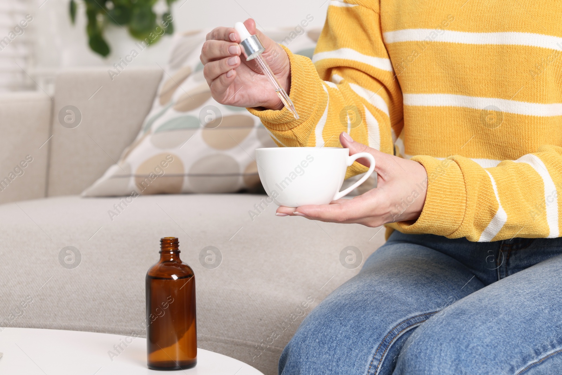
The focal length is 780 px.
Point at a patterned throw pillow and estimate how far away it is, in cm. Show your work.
Position in the image: (193, 131)
Edges: (84, 195), (301, 28)
Size in the image = √((301 - 84)² + (195 - 28)²) = 274 px
True size ≈ 52.4 cm
Distance = focal length × true size / size in the image = 780 × 52.4 / 274 = 149.2 cm
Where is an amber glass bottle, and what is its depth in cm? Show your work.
Position in the image: (171, 311)
Edges: (168, 237), (172, 369)
Size in the image = √((172 - 168)² + (369 - 237)²) = 132 px
True size ≈ 12.9 cm
Distance = focal length × true size / size in the image = 780 × 12.9 / 132 = 76.2 cm
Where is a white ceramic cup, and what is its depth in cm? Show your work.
Position in the image: (306, 173)
Edges: (259, 174), (373, 169)
Size in the image = √((373 - 259)² + (174 - 169)²) = 114 px
True size ≈ 11.0 cm
Distance = focal length × true size / size in the image = 780 × 11.0 / 114 = 75.3 cm
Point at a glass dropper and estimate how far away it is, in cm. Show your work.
Position in the image: (255, 56)
Edges: (236, 23), (297, 118)
Size in the image = √((297 - 236)² + (118 - 23)²) = 113 px
True size ≈ 11.4 cm
Distance = focal length × true size / size in the image = 780 × 11.4 / 113 = 78.7 cm
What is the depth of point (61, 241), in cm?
116.5
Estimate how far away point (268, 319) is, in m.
1.01
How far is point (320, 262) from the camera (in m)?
1.11
